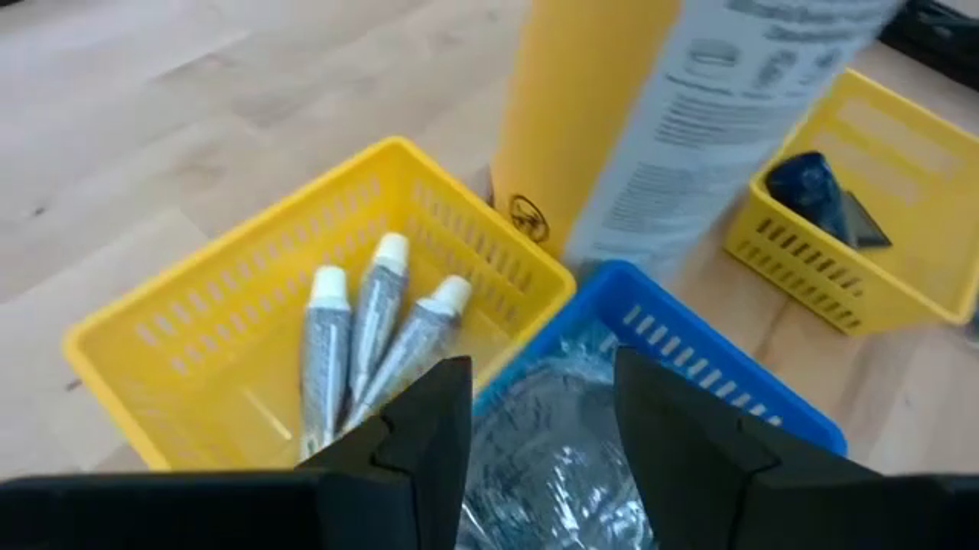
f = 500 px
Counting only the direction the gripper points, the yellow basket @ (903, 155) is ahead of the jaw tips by 22.7 centimeters.
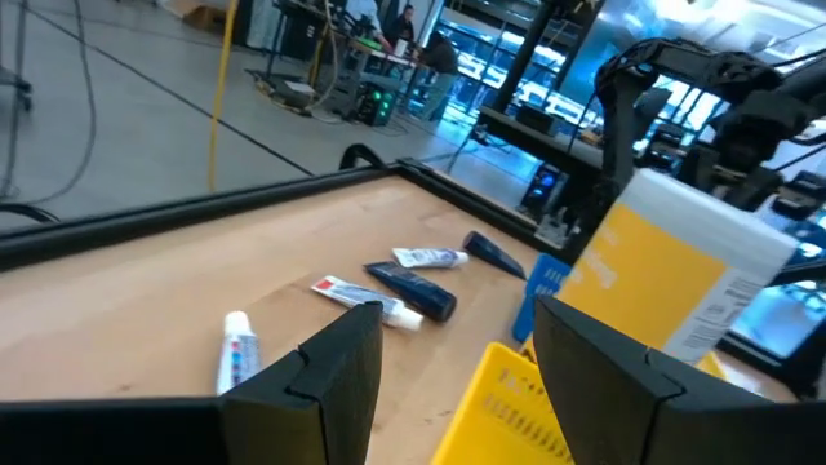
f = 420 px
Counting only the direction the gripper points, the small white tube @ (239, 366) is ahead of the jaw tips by 11.7 centimeters.
